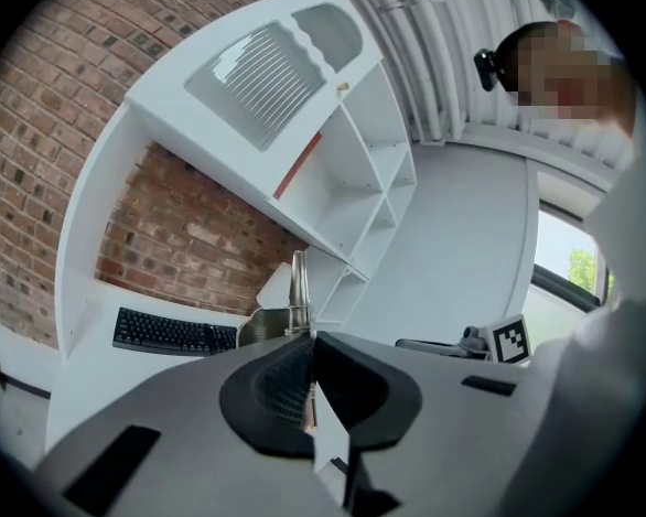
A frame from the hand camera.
What depth does the camera see point 334,301 at in inches? Answer: 35.0
What depth would a depth sensor at the camera report for point 443,284 in inches? Answer: 35.2
Depth of point 442,131 from the viewer in inches? Answer: 38.6
Who's farther from the camera here, point 171,298 or point 458,184? Answer: point 458,184
